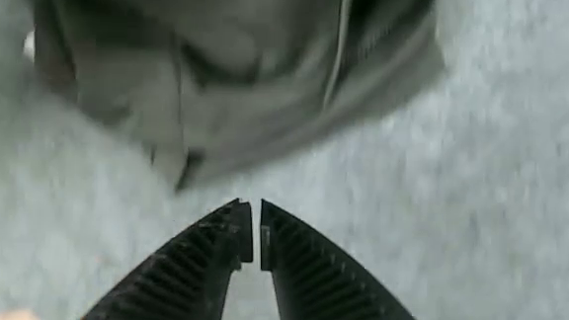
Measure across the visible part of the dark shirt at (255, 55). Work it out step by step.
True size ≈ 18.6 cm
Opposite edges: (27, 55), (441, 55)
Size in pixels = 441 − 27 = 414 px
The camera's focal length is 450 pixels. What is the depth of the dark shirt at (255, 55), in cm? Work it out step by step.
Distance from the camera = focal length × true size ÷ size in pixels = 450 × 18.6 ÷ 414 = 20.2 cm
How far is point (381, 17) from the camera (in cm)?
20.5
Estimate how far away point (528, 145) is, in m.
0.231
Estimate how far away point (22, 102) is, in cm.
20.1
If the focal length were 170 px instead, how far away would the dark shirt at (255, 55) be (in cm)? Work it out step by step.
Distance from the camera = focal length × true size ÷ size in pixels = 170 × 18.6 ÷ 414 = 7.6 cm
